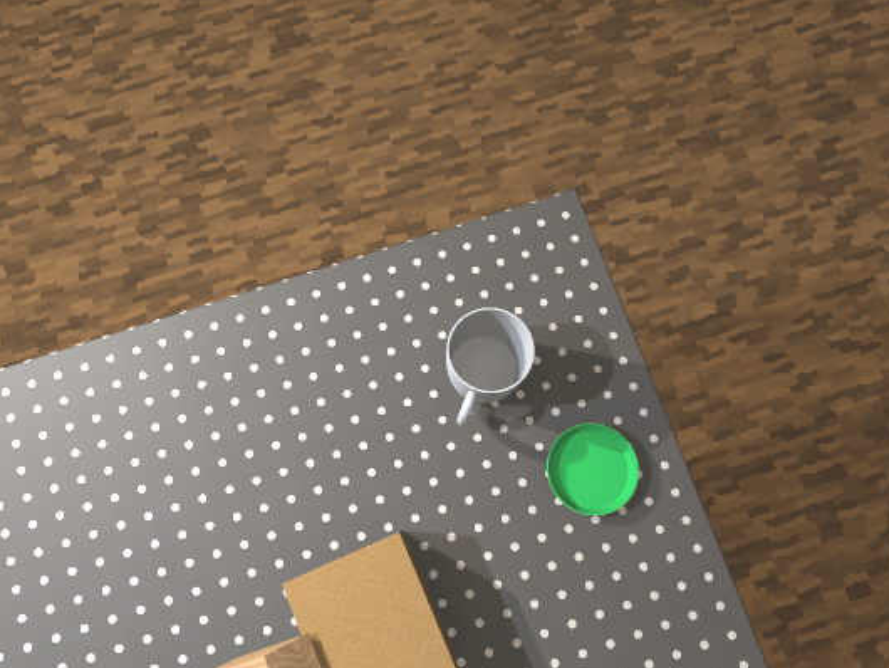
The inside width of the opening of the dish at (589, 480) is 8.4cm.
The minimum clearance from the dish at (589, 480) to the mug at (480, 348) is 6.2cm.
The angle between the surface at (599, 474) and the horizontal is 0°.
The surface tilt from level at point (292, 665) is 45°.
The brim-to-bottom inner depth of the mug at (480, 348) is 8.6cm.
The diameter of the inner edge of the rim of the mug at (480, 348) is 7.3cm.
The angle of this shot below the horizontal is 76°.
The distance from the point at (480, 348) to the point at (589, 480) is 16.6cm.
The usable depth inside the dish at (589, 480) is 1.4cm.
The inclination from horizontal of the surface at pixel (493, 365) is 0°.
